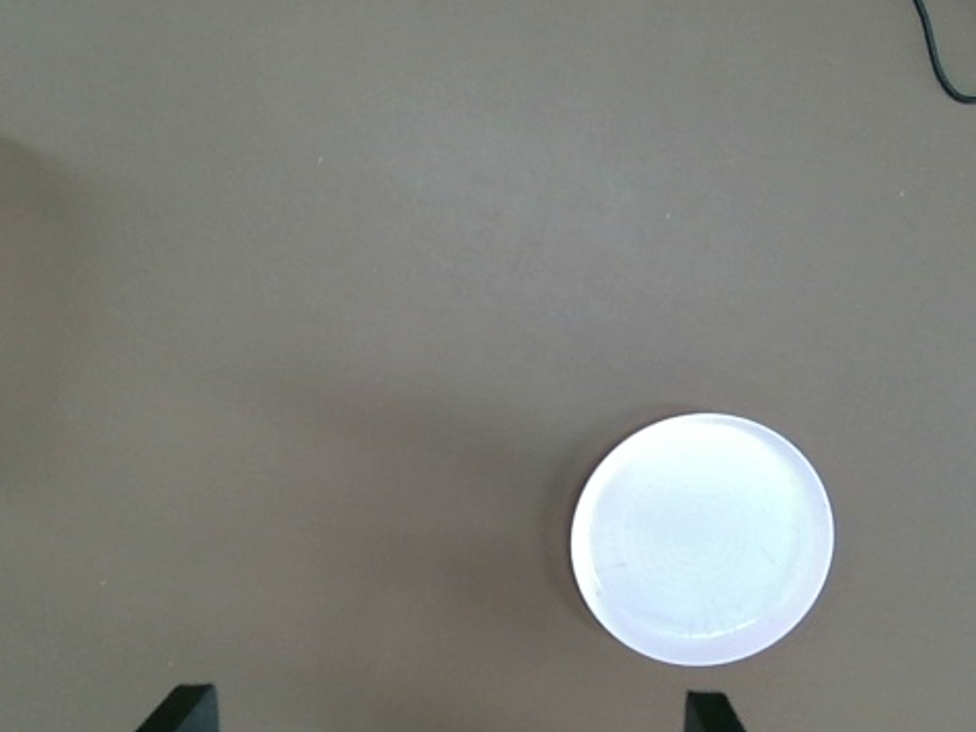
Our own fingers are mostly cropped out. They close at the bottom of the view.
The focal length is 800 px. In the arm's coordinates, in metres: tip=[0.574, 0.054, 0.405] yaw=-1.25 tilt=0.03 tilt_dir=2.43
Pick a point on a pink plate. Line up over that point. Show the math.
Pink plate: at (703, 537)
Going straight down, the gripper lands at: (502, 430)
Offset right in the picture: about 0.143 m
Offset up in the picture: about -0.077 m
Picture right, in the arm's axes = (cos(yaw), sin(yaw)) = (cos(-1.25), sin(-1.25)) = (0.315, -0.949)
Picture up, in the arm's axes = (-sin(yaw), cos(yaw)) = (0.949, 0.315)
Move = offset right * picture right + offset up * picture up = 0.143 * (0.315, -0.949) + (-0.077) * (0.949, 0.315) = (-0.028, -0.160) m
Target = tip + move = (0.574, 0.054) + (-0.028, -0.160) = (0.546, -0.106) m
Distance to move = sqrt((-0.028)^2 + (-0.160)^2) = 0.162 m
Lined up before moving (within 0.02 m)? 0.162 >= 0.02, so no
